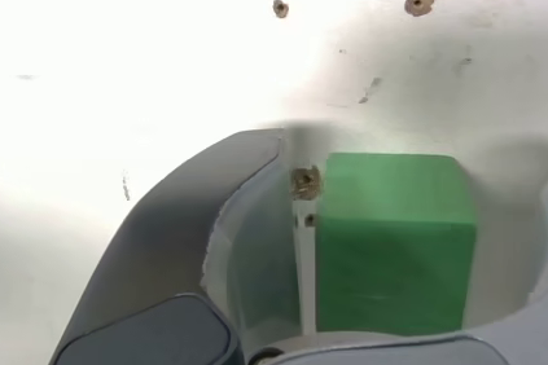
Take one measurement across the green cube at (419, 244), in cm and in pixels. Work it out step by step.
True size ~ 3.9 cm
Edges: (317, 241), (475, 246)
Size in the image = sqrt((475 - 317)**2 + (246 - 241)**2) = 158 px
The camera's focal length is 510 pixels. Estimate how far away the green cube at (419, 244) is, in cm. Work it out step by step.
Distance from the camera = focal length * true size / size in the image = 510 * 3.9 / 158 = 12.6 cm
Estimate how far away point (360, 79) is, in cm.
15.0
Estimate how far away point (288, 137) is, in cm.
16.1
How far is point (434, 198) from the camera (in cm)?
13.3
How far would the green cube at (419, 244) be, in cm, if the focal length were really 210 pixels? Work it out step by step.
Distance from the camera = focal length * true size / size in the image = 210 * 3.9 / 158 = 5.2 cm
